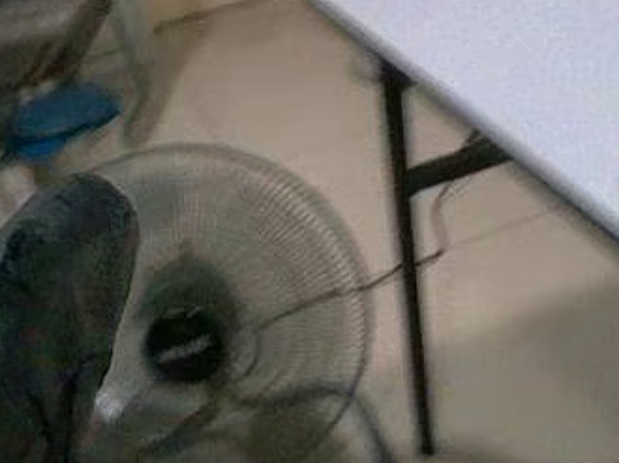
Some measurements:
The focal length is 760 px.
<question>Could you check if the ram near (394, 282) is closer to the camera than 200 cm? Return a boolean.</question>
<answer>I can't tell, because I don't see any ram.</answer>
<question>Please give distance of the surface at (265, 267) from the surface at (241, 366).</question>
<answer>11.7 cm</answer>
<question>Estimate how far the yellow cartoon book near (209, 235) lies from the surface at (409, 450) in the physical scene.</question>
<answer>I don't see a yellow cartoon book.</answer>
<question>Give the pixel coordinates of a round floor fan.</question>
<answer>(211, 306)</answer>
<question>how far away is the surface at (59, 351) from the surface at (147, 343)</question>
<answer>80.9 cm</answer>
